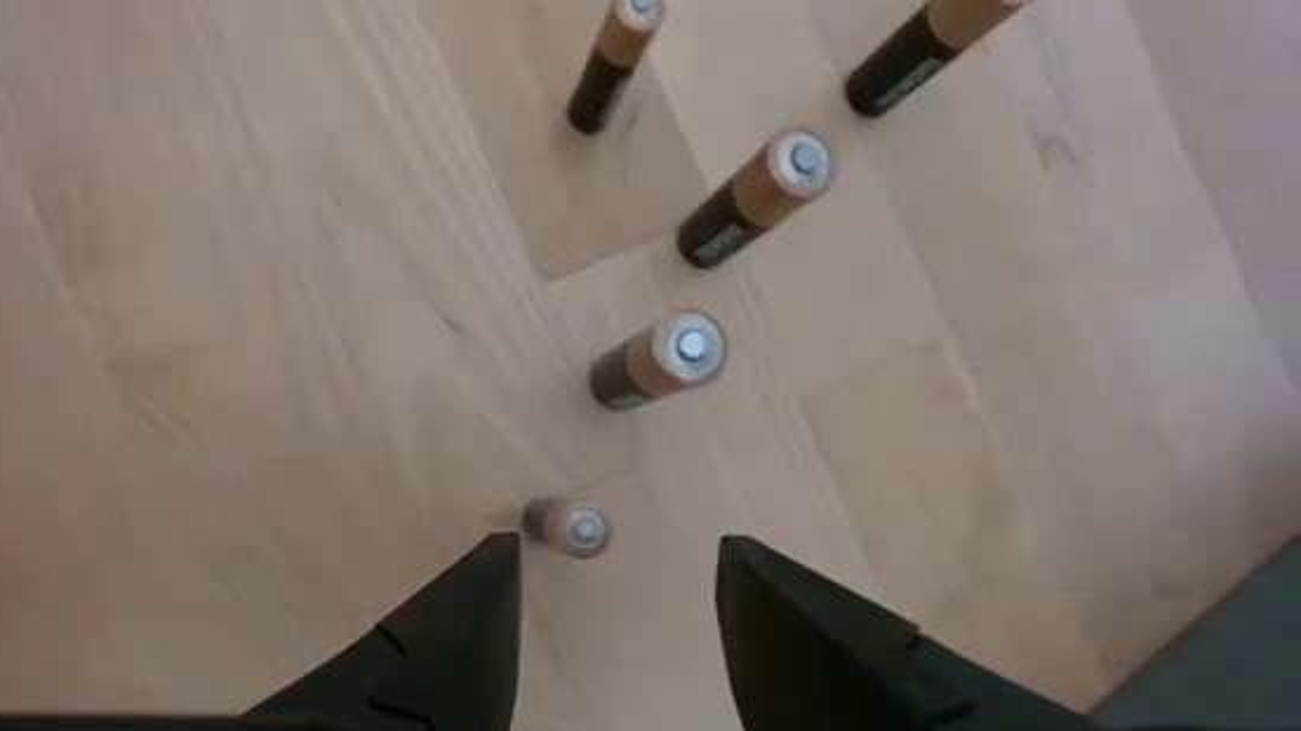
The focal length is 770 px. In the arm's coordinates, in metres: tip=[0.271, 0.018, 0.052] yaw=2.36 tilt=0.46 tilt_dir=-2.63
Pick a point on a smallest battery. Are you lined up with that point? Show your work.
Smallest battery: pixel (568, 527)
Spot straight below the gripper: (602, 551)
Error right in the image ~ -0.006 m
Error up in the image ~ 0.004 m
Image right, in the arm's axes = (cos(yaw), sin(yaw)) = (cos(2.36), sin(2.36)) = (-0.710, 0.704)
Image up, in the arm's axes = (-sin(yaw), cos(yaw)) = (-0.704, -0.710)
Move = error right * image right + error up * image up = -0.006 * (-0.710, 0.704) + 0.004 * (-0.704, -0.710) = (0.001, -0.007) m
Target = tip + move = (0.271, 0.018) + (0.001, -0.007) = (0.272, 0.011) m
Length of the move = sqrt(0.001**2 + (-0.007)**2) = 0.007 m
Lined up (within 0.02 m)? 0.007 < 0.02, so yes
